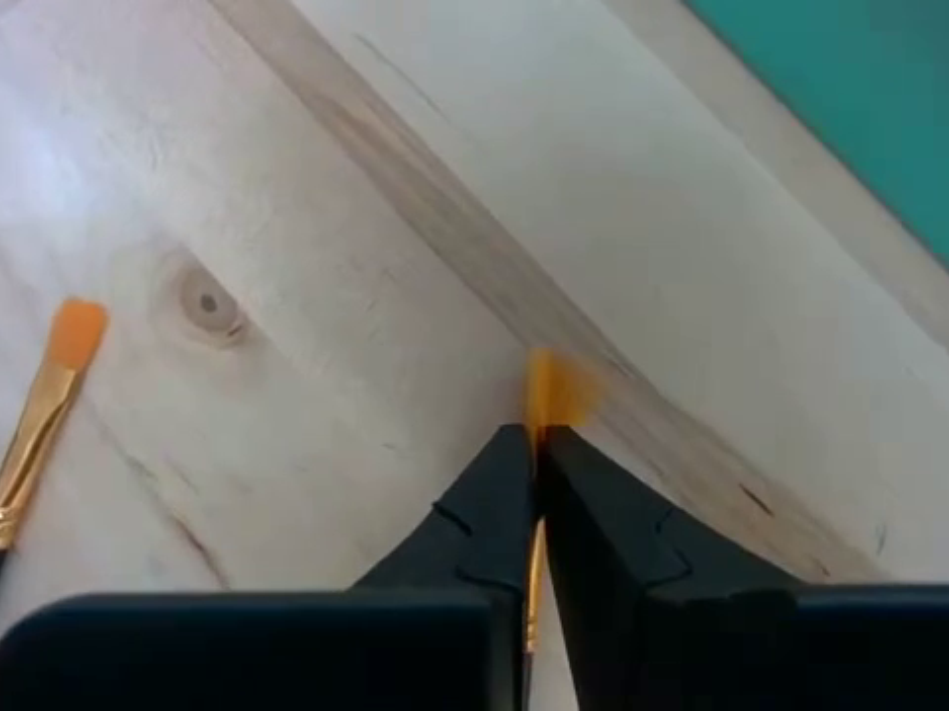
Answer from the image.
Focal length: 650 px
L/R offset to the thin paintbrush located at [80, 324] from the tips? Answer in a sentence.
The side-to-side move that centers the gripper on the thin paintbrush located at [80, 324] is 0.074 m left.
Estimate the vertical offset, in the gripper frame, from the end-effector axis to the thin paintbrush located at [80, 324]. Answer in a sentence.
Aligning the fingers with the thin paintbrush located at [80, 324], as seen in the wrist camera, takes a vertical move of 0.024 m up.
